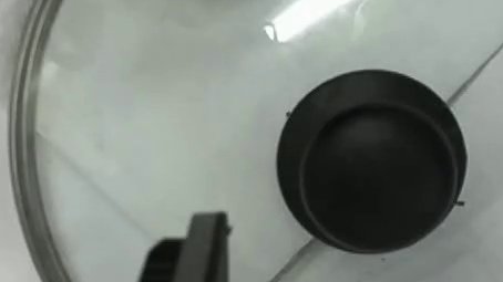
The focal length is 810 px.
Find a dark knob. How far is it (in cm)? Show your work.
Pixel: (373, 142)
Edge pixels: (277, 161), (465, 161)
Apparent size = 465 - 277 = 188 px
Actual size ≈ 5.7 cm
Depth = focal length · actual size / apparent size = 810 · 5.7 / 188 = 24.6 cm
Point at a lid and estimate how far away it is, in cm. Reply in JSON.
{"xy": [363, 51], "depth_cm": 28.7}
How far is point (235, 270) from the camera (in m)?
0.302
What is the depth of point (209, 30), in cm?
28.7
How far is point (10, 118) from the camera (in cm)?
28.9
